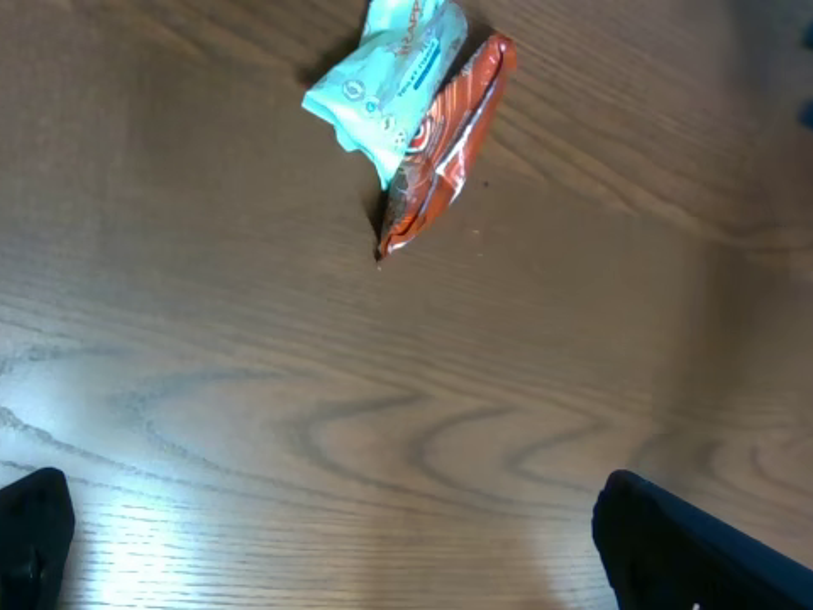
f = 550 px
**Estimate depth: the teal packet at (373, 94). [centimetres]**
33.6 centimetres

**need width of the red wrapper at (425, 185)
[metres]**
0.042 metres

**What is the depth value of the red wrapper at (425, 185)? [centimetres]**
36.4 centimetres

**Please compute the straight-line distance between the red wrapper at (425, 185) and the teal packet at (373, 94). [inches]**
2.7 inches

